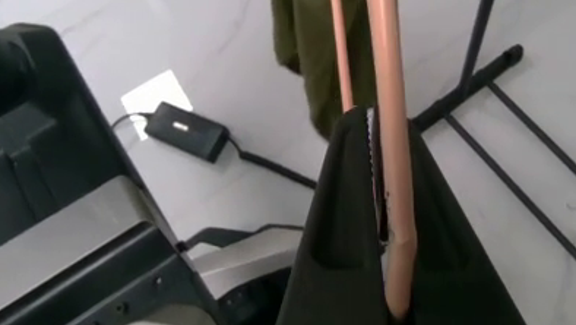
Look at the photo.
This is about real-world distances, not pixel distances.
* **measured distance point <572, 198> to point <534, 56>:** 0.38 m
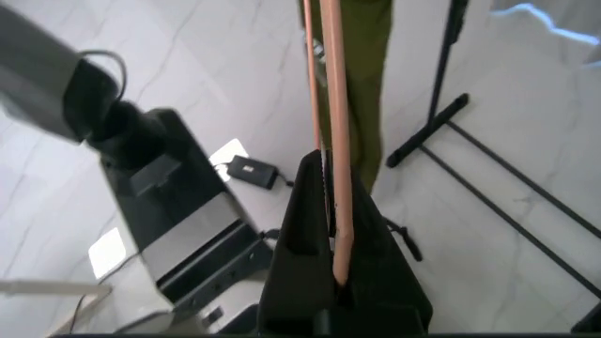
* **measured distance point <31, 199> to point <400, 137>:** 1.83 m
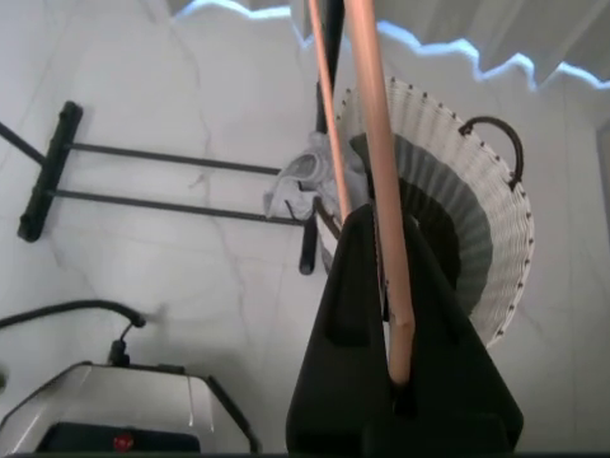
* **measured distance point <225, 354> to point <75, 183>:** 0.62 m
